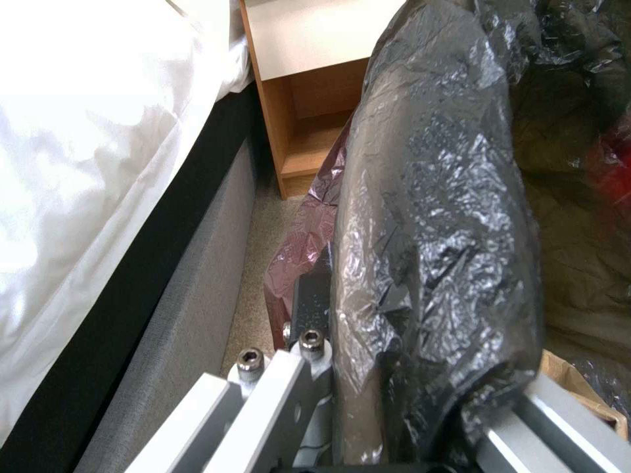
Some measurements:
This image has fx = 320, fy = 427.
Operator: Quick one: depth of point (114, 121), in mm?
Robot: roughly 281mm
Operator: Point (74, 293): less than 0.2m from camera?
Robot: no
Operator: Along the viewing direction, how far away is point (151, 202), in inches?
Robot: roughly 12.5in
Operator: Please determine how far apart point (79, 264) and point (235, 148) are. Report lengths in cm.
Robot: roughly 54.0cm
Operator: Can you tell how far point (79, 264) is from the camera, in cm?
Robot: roughly 24.8cm
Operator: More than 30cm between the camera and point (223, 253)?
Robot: yes
